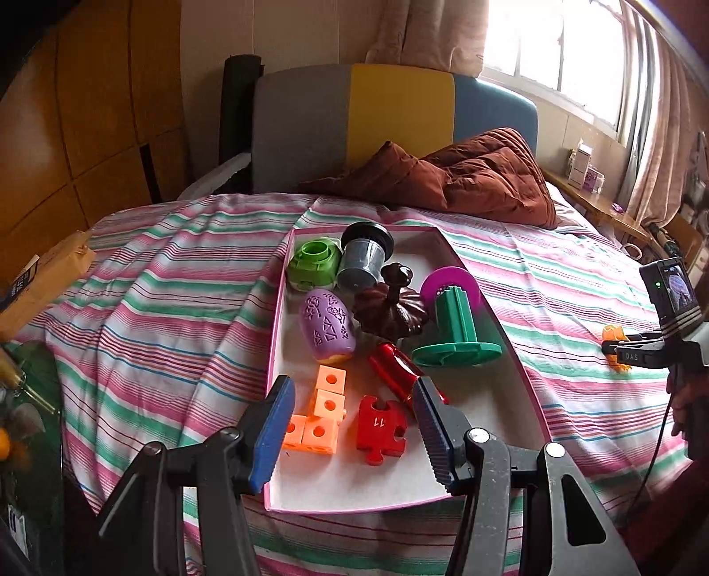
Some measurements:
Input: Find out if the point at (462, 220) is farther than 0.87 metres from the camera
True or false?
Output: false
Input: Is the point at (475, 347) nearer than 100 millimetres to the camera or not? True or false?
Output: false
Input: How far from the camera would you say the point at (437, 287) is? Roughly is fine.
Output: 23 centimetres
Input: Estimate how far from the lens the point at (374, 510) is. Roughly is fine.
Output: 11 centimetres
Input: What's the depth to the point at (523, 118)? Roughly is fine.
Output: 68 centimetres
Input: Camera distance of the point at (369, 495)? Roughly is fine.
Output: 14 centimetres
